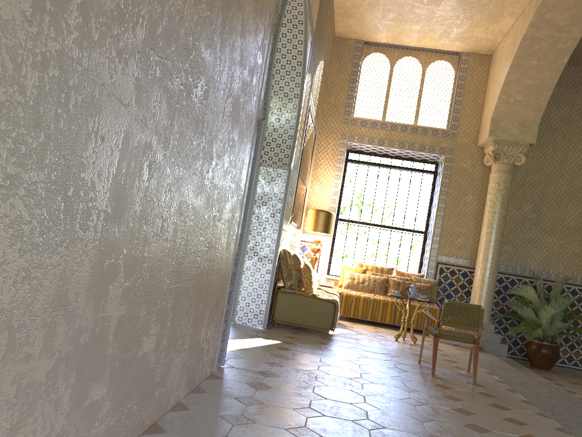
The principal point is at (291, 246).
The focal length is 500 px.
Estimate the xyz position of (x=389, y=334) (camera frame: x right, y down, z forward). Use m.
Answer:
(2.33, 2.08, 11.94)

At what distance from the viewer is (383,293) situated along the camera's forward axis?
1367 cm

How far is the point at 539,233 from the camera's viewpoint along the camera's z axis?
46.0 feet

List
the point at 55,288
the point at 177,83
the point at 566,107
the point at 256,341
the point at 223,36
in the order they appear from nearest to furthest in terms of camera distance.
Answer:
1. the point at 55,288
2. the point at 177,83
3. the point at 223,36
4. the point at 256,341
5. the point at 566,107

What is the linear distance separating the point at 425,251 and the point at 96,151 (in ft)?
44.5

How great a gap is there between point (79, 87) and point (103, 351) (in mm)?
1497

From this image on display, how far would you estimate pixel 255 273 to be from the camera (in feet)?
32.0

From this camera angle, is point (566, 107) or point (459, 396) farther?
point (566, 107)

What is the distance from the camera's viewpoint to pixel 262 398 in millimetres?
5252

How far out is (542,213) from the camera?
14036 mm

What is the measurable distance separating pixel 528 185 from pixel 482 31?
4366 millimetres

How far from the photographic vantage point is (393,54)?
48.6ft

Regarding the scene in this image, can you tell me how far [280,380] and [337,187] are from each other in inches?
366

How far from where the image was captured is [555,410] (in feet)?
22.6

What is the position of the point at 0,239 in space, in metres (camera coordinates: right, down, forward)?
(-1.10, -0.03, 1.91)

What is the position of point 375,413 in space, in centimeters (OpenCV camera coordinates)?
(90, 177, 535)

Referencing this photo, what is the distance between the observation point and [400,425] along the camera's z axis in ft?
16.7

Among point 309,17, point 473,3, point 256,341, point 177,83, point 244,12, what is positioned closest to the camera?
point 177,83

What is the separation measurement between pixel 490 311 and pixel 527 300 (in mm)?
1043

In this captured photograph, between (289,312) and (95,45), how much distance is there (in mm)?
8067

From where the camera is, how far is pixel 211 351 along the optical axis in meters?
5.64

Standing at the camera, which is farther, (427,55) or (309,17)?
(427,55)

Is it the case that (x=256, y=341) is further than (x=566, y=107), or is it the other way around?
(x=566, y=107)
